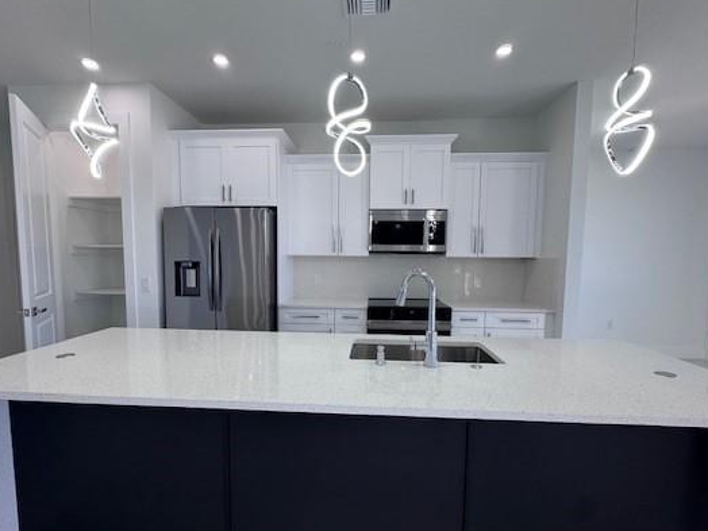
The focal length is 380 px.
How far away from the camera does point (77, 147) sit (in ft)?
12.6

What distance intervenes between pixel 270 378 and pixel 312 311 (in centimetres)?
213

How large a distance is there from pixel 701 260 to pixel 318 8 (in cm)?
558

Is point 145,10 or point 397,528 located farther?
point 145,10

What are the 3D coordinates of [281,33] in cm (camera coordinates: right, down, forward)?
(-47, -149, 249)

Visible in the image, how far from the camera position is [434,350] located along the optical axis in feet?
5.27

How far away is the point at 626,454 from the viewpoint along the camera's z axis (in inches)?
55.0

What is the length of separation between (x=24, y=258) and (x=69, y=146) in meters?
1.75

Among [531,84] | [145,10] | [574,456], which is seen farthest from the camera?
[531,84]

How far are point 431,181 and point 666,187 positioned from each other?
3524 millimetres

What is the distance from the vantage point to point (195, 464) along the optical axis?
151 cm

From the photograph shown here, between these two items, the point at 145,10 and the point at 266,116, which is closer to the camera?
the point at 145,10

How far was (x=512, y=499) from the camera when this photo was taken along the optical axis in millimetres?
1428

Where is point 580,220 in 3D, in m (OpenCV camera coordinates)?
(1.86, -0.36, 3.14)

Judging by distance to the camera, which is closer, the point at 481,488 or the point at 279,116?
the point at 481,488

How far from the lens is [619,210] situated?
497cm

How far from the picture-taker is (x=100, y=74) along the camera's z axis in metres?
3.05

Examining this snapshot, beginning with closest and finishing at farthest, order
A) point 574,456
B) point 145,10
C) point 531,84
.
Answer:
point 574,456
point 145,10
point 531,84

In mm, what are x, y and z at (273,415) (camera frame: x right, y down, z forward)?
(-327, 612, 1488)

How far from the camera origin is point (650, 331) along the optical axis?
5012mm

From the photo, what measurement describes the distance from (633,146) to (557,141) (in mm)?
2029

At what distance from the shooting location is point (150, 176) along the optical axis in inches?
127

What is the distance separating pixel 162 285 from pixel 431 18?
291 centimetres
